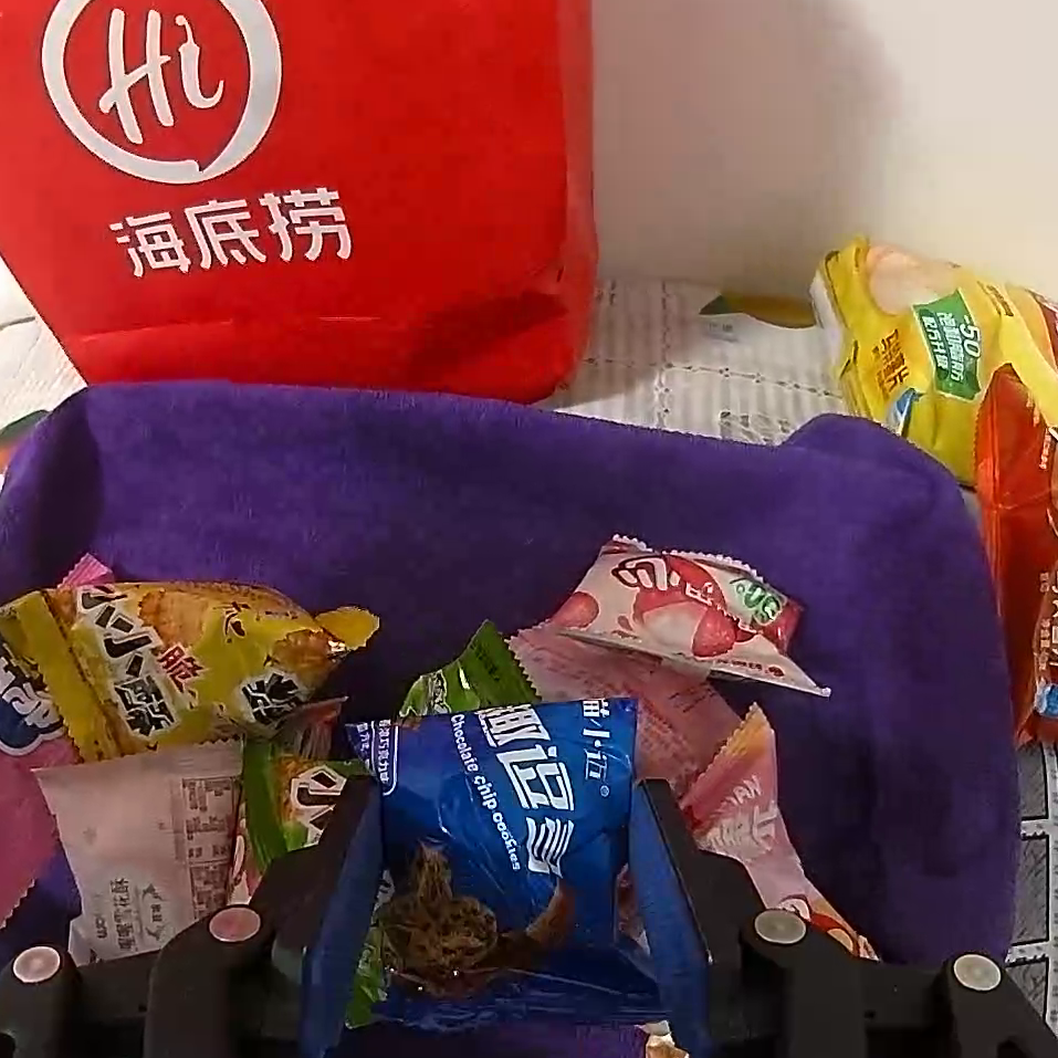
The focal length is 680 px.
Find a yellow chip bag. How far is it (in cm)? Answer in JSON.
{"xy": [922, 332], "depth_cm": 19.3}
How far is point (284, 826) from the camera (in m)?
0.142
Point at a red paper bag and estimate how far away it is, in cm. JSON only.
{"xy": [252, 122], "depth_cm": 14.2}
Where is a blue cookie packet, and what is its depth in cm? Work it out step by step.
Location: (504, 806)
Endpoints: (390, 879), (626, 859)
Apparent size = √((626 − 390)² + (879 − 859)²) = 237 px
Actual size ≈ 3.9 cm
Distance from the camera = focal length × actual size ÷ apparent size = 680 × 3.9 ÷ 237 = 11.2 cm
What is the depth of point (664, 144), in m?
0.235
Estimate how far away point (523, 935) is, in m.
0.099
